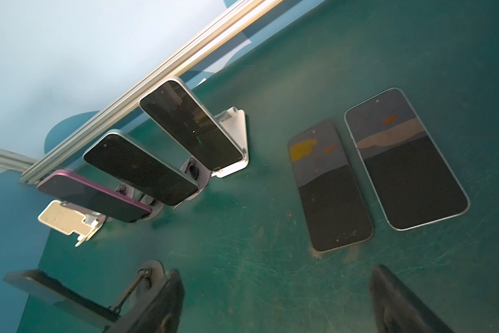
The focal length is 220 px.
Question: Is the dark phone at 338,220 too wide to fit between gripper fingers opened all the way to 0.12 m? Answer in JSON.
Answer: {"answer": false}

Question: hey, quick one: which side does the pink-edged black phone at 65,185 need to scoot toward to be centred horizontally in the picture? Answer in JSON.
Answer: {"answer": "right"}

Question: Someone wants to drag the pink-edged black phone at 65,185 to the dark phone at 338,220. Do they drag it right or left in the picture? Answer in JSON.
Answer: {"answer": "right"}

